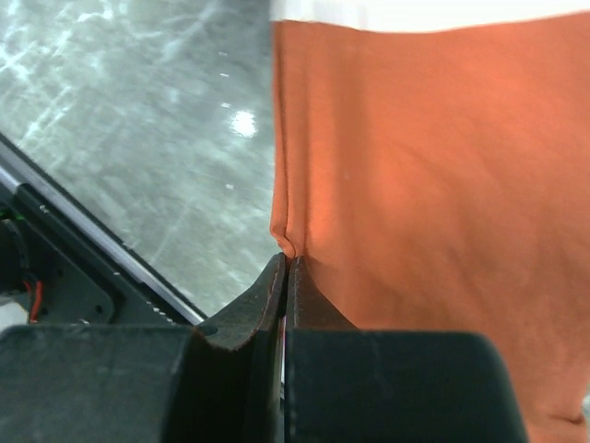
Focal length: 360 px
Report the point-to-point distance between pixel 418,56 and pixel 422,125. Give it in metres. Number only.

0.028

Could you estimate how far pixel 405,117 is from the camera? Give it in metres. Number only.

0.158

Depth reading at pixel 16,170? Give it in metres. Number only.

0.265

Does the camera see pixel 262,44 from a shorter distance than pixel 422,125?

no

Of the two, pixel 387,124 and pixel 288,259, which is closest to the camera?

pixel 288,259

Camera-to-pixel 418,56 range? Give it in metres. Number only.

0.152

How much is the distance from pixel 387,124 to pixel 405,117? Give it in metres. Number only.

0.008

